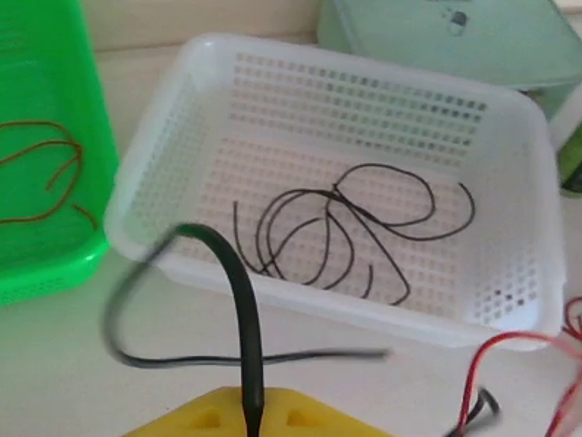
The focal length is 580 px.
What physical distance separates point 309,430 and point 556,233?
44.5cm

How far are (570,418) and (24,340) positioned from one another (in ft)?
1.51

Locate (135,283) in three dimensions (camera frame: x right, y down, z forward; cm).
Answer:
(-14.1, 5.8, 51.6)

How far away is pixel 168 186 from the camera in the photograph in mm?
522

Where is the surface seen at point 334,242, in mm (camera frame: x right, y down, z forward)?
(40, 22, 558)

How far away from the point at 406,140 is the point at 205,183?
211 mm

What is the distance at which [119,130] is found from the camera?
61.9 centimetres

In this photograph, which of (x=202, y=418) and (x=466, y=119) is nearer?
(x=202, y=418)

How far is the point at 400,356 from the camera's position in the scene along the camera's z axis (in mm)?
509

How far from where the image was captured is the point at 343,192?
592 mm

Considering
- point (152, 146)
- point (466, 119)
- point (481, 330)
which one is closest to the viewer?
point (481, 330)

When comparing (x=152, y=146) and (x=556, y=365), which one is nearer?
(x=152, y=146)

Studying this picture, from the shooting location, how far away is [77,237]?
0.53 metres

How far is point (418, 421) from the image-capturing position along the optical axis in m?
0.48

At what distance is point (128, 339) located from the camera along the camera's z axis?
0.49 m

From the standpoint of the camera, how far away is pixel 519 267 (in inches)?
19.02

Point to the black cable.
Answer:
(243, 311)

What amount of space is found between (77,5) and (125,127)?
13.5 centimetres
